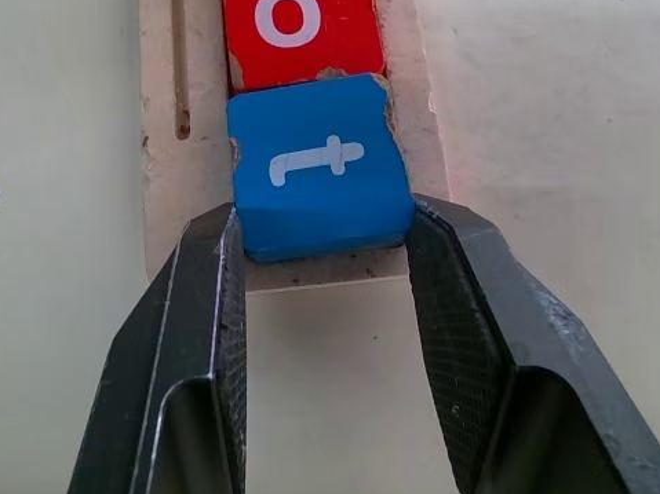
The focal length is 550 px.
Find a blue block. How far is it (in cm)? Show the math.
Location: (320, 180)
Edges: (307, 82), (332, 252)
Apparent size = √((332 − 307)² + (252 − 82)²) = 172 px
Actual size ≈ 3.2 cm
Depth = focal length × actual size ÷ apparent size = 550 × 3.2 ÷ 172 = 10.2 cm
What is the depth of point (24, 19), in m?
0.131
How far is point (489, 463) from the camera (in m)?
0.064
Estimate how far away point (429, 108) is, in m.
0.115
